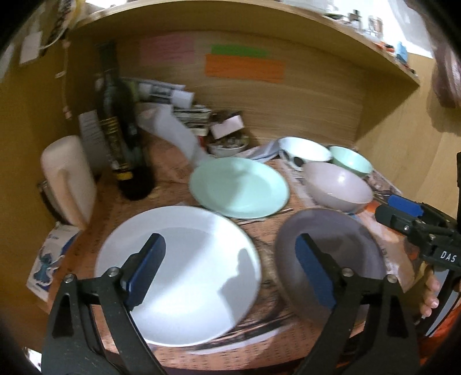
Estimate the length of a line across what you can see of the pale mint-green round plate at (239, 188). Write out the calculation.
Actual size ≈ 18.3 cm
Opposite edges: (190, 179), (288, 196)
Apparent size = sqrt((288 - 190)^2 + (196 - 179)^2) = 99 px
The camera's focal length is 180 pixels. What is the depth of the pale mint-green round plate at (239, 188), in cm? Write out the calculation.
Depth = focal length * actual size / apparent size = 180 * 18.3 / 99 = 33.3 cm
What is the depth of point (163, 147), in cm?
31.3
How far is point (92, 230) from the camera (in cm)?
21.9
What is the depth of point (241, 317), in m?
0.14
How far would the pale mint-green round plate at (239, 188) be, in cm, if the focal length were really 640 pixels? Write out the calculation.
Depth = focal length * actual size / apparent size = 640 * 18.3 / 99 = 118.3 cm
